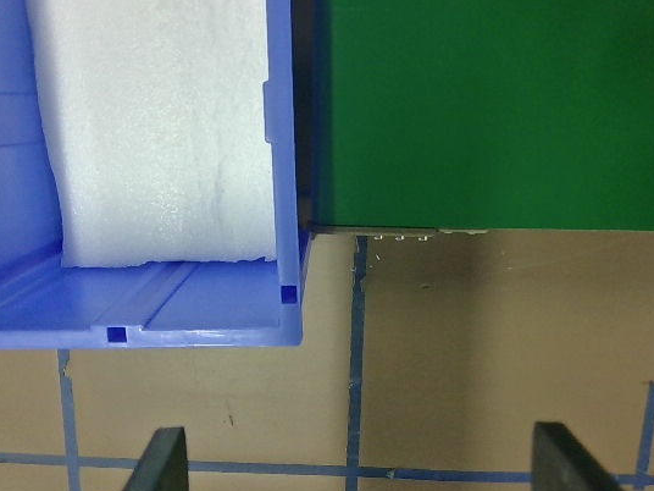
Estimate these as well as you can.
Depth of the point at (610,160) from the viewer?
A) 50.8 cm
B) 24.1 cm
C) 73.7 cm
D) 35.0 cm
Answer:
D
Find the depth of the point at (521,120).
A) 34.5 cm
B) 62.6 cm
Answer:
A
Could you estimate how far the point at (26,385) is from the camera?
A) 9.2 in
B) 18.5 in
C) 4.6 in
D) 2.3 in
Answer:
B
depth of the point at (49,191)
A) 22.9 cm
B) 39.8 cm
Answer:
B
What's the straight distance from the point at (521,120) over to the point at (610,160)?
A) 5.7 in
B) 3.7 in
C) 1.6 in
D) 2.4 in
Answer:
D
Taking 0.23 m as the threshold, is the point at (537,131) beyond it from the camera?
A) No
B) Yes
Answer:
B
